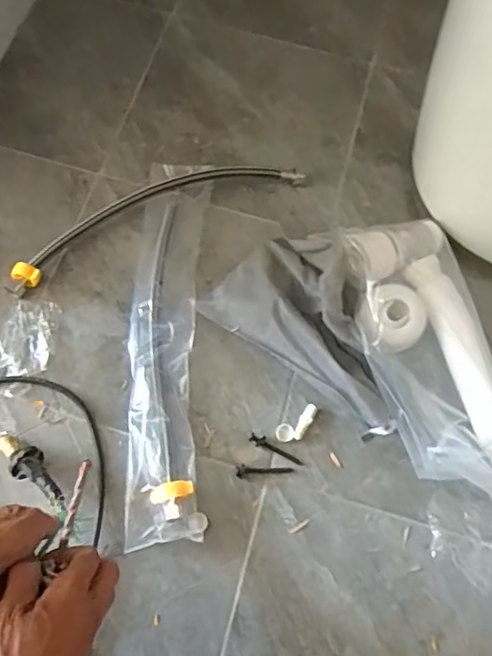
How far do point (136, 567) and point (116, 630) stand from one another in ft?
0.18

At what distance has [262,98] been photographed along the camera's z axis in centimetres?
79.9

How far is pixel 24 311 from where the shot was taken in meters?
0.64

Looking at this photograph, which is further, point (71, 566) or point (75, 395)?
point (75, 395)

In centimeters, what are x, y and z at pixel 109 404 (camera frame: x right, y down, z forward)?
(-14.5, 8.0, 61.7)

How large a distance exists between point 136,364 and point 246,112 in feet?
1.27

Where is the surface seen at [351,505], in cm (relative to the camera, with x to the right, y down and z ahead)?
(10.6, 17.9, 60.5)

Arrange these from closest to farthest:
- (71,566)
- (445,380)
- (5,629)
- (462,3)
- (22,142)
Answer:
(5,629)
(71,566)
(462,3)
(445,380)
(22,142)

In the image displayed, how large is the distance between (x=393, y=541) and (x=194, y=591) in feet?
0.66

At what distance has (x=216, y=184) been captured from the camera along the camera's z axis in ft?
2.39

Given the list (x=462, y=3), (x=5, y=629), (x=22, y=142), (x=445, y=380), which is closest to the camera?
(x=5, y=629)

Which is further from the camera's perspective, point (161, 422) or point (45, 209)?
point (45, 209)

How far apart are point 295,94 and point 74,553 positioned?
0.64 metres

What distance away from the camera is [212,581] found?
564mm

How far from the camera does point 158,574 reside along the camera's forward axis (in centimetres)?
56.6

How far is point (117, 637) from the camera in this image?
1.761ft

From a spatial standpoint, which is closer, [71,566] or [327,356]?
[71,566]

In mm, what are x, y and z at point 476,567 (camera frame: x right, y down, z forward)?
(220, 228, 580)

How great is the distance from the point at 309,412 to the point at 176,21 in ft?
2.01

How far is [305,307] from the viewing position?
67.0cm

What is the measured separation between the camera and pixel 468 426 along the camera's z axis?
0.60 m

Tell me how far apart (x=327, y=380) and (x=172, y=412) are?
0.16 meters

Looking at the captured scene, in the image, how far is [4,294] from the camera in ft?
2.11
